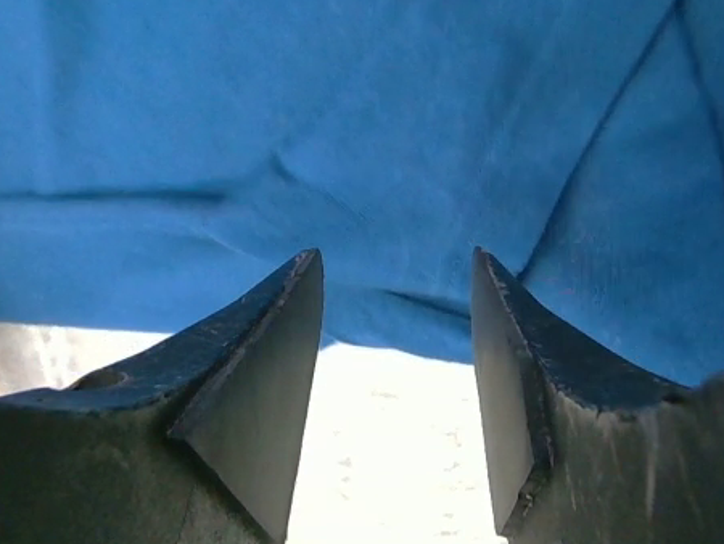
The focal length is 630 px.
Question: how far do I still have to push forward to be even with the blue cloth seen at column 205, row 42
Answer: 12.3 centimetres

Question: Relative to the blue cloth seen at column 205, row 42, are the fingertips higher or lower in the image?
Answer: lower

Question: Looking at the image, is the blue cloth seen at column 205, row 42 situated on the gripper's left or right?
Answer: left

